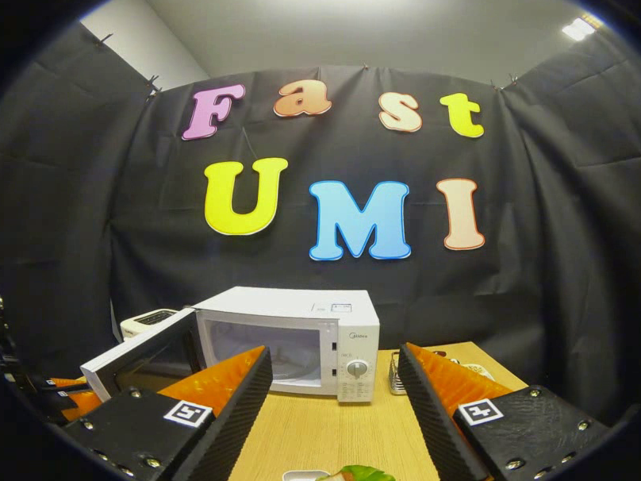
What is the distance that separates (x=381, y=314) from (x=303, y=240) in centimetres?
39.2

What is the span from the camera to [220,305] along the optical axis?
532 mm

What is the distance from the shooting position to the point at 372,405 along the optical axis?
1.435 feet

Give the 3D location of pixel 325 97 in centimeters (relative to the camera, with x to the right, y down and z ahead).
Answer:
(1.1, -67.5, 89.5)

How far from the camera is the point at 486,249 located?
796mm

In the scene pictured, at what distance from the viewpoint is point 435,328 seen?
2.569 feet

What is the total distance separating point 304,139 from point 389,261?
1.951ft

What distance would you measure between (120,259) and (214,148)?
67.3cm

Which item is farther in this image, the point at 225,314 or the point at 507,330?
the point at 507,330

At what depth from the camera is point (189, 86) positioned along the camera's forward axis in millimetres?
934

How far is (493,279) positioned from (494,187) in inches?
16.35

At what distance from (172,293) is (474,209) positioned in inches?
47.76

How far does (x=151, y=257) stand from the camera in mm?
844

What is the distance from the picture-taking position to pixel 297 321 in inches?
18.56

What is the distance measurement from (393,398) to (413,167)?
841 millimetres

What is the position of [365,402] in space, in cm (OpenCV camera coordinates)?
(9.4, 41.0, 45.1)

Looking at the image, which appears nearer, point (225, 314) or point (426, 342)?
point (225, 314)

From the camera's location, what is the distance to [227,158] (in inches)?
34.57

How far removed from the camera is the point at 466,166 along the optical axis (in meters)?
0.840

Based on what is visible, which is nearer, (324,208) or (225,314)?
(225,314)

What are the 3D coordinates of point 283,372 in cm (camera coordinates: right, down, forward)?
(-9.3, 35.5, 52.1)
